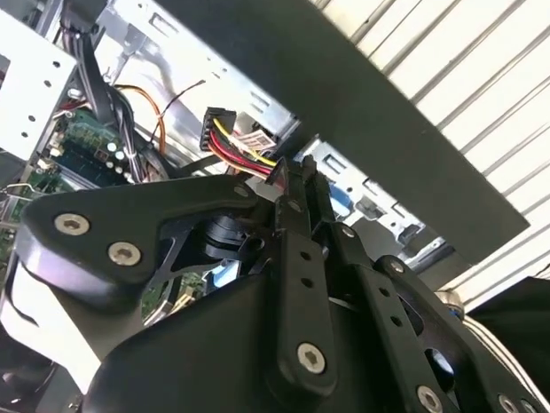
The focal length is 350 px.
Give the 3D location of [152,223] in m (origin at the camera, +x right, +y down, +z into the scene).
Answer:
(-0.028, 0.004, 0.081)

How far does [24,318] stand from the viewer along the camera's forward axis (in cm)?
7.2

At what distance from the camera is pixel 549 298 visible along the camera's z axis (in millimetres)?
668

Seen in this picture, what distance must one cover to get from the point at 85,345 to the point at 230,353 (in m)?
0.026

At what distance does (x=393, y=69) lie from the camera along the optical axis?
1.009ft

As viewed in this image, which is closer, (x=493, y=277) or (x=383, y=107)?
(x=383, y=107)

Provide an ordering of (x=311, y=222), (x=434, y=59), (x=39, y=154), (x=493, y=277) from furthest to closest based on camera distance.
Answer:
1. (x=493, y=277)
2. (x=39, y=154)
3. (x=434, y=59)
4. (x=311, y=222)

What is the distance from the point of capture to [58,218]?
0.228ft

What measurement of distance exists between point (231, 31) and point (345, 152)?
6.9 cm

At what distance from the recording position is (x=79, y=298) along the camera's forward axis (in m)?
0.066

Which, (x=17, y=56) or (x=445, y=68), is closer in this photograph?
(x=17, y=56)

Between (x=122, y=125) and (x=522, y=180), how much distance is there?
39.0 cm

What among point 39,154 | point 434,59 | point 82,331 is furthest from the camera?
point 39,154

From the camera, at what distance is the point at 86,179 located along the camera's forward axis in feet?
1.009

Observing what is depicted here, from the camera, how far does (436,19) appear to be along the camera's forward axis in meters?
0.286

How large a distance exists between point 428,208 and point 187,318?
14.3 centimetres

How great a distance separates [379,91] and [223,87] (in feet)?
0.208

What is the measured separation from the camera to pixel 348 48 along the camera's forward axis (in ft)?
0.439

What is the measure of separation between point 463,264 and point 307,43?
0.478ft

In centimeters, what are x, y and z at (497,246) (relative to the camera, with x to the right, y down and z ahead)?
(12.0, 2.2, 18.8)

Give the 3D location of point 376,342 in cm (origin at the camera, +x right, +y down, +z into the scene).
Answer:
(2.3, 3.0, 7.8)

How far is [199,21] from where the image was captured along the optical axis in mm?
129

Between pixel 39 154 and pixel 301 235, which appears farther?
pixel 39 154
